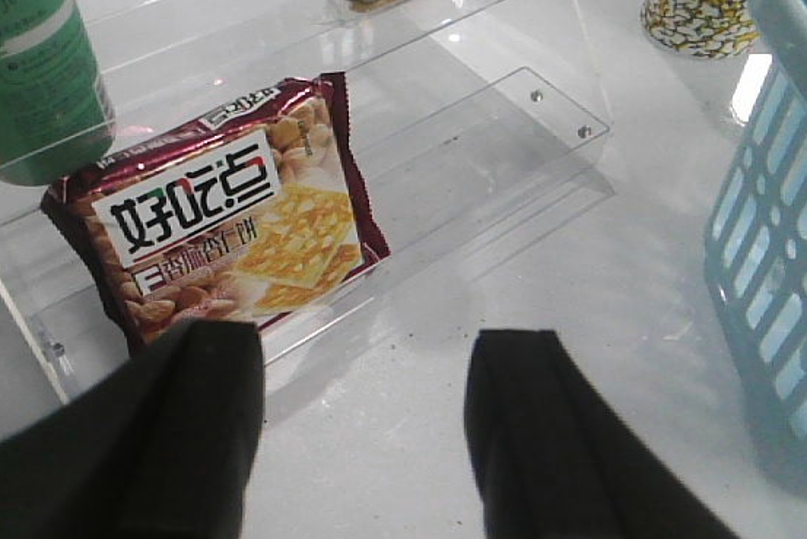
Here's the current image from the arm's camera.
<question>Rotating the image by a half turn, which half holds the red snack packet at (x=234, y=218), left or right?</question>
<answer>right</answer>
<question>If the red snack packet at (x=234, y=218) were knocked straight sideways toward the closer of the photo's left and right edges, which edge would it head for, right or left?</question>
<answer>left</answer>
